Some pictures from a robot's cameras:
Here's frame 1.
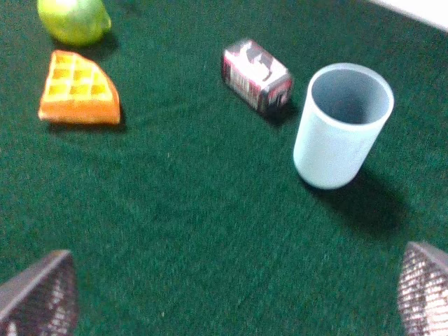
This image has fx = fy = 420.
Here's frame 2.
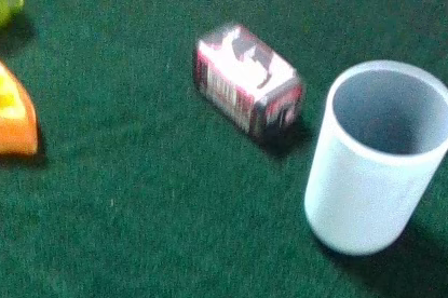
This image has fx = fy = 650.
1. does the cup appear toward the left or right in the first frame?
right
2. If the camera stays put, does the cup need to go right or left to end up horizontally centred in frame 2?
left
